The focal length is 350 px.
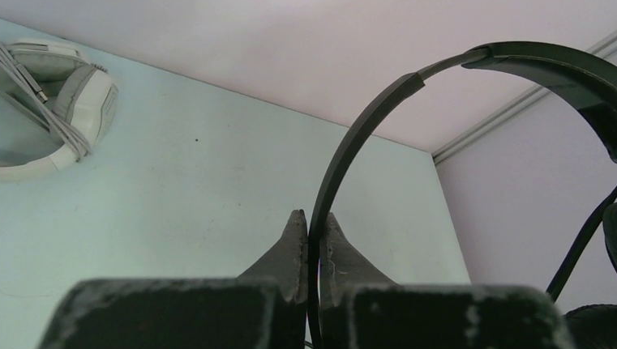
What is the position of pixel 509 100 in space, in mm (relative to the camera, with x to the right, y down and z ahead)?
(487, -181, 823)

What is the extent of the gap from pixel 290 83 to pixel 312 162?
167 millimetres

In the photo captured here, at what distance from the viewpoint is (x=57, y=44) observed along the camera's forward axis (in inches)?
18.02

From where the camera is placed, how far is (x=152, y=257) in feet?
1.584

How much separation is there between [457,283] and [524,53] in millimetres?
798

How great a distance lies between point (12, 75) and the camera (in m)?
0.419

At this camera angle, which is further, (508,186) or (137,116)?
(508,186)

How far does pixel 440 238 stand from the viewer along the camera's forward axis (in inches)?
33.04

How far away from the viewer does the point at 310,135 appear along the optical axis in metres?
0.769

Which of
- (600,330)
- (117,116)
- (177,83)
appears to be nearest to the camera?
(600,330)

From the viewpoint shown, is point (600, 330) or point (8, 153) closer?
point (600, 330)

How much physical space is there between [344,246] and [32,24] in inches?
26.66

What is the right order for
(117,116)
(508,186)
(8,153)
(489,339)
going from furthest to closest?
(508,186), (117,116), (8,153), (489,339)

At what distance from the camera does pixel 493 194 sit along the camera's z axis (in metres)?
0.858

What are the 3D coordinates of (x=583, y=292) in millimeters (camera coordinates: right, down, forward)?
(545, 235, 662)

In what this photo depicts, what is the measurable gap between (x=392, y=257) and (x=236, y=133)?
0.404 m

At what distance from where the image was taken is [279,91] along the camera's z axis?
726 mm

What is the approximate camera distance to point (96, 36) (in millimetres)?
582

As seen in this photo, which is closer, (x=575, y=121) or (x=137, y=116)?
(x=137, y=116)

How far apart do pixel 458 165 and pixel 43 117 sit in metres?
0.915

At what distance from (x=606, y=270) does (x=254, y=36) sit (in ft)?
2.583

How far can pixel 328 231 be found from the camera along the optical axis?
116 millimetres

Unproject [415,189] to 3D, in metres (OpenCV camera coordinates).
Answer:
(0.273, 0.039, 0.877)
